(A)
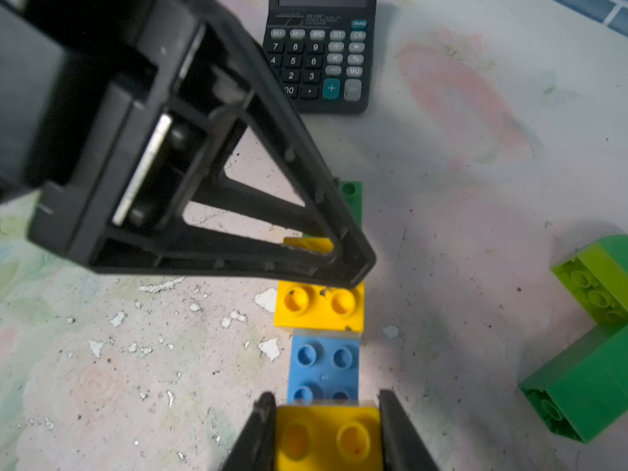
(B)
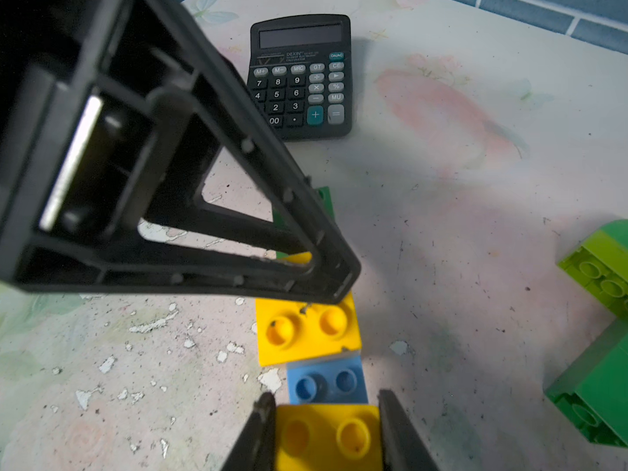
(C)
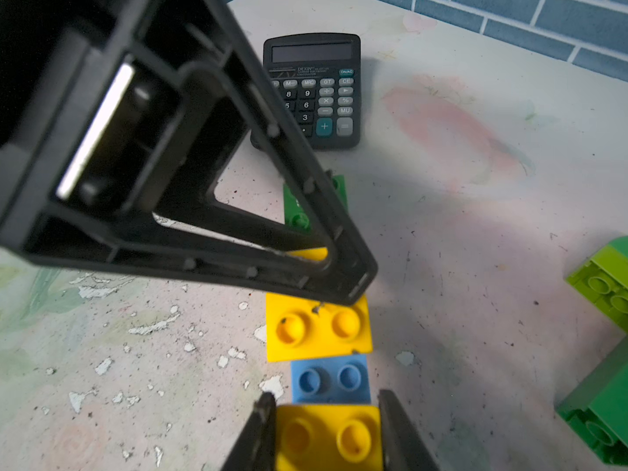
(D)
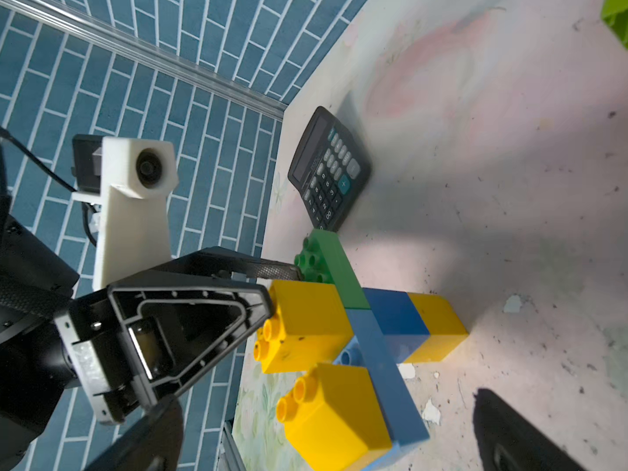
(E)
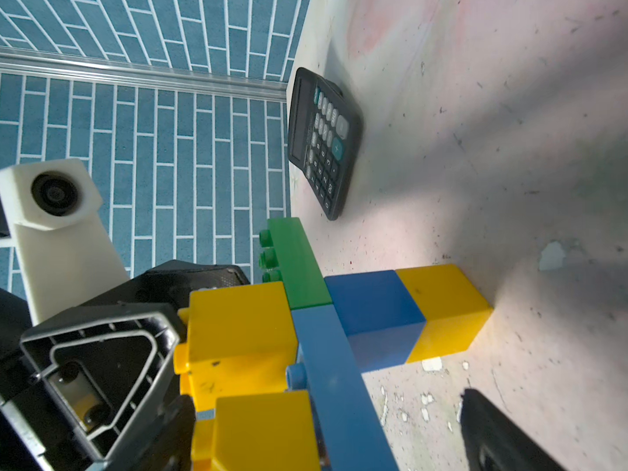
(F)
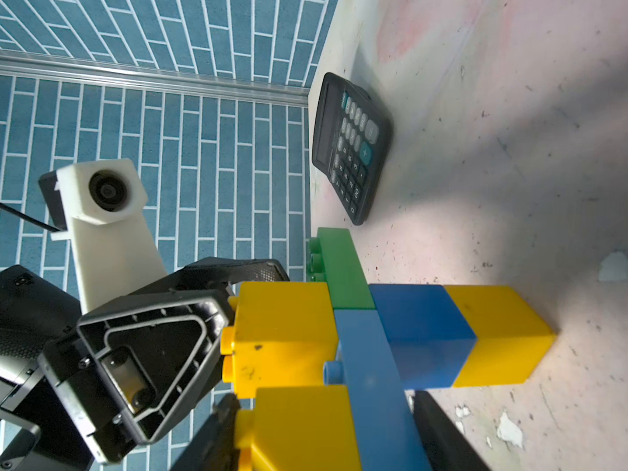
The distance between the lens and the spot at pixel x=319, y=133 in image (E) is 35 centimetres.
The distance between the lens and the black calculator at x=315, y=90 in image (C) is 34 centimetres.
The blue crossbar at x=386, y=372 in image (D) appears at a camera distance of 14 centimetres.
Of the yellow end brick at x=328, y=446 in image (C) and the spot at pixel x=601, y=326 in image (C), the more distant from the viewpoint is the spot at pixel x=601, y=326 in image (C).
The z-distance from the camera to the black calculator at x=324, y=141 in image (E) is 33 centimetres.
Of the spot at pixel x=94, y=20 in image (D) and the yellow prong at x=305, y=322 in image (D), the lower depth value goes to the yellow prong at x=305, y=322 in image (D).
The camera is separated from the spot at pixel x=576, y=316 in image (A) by 22 centimetres.
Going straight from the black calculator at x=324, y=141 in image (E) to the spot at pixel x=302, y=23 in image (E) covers 37 centimetres.
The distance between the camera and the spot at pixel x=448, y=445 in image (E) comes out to 17 centimetres.
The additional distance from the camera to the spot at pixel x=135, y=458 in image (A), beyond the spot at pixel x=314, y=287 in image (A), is 10 centimetres.
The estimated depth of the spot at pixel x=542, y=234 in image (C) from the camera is 25 centimetres.
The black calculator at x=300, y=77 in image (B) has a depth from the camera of 33 centimetres.
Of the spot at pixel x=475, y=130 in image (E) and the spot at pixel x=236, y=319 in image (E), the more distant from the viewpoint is the spot at pixel x=475, y=130 in image (E).
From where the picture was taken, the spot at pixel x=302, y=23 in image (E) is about 57 centimetres away.
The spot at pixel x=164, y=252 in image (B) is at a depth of 8 centimetres.
